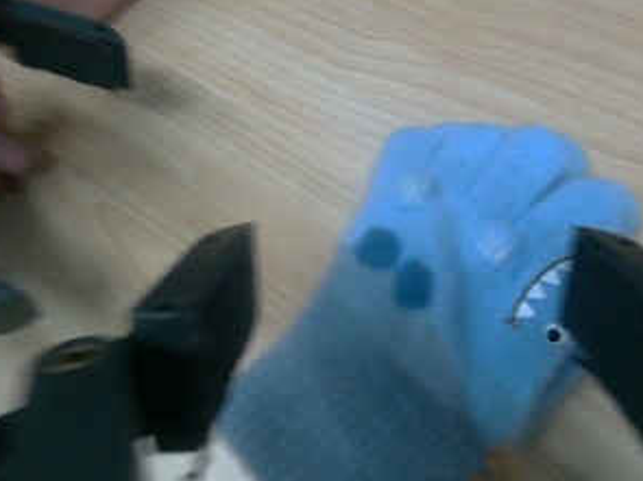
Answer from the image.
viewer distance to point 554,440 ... 12 centimeters
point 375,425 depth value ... 13 centimeters
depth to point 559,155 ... 13 centimeters
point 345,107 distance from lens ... 19 centimeters
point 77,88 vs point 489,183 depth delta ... 10 centimeters
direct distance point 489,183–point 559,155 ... 2 centimeters
